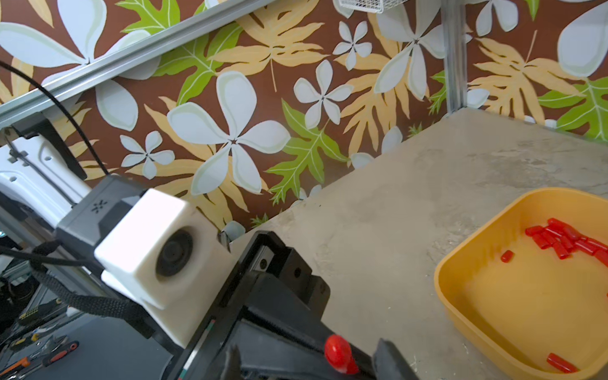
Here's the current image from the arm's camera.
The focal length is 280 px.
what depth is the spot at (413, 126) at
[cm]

Depth: 81.3 centimetres.

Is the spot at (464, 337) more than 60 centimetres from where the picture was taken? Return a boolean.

False

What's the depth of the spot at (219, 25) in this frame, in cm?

Roughly 51.6 centimetres from the viewpoint.

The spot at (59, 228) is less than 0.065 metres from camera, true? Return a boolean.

False

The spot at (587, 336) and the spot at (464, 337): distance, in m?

Around 0.122 metres, point to point.

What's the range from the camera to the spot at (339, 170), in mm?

Its depth is about 784 millimetres.

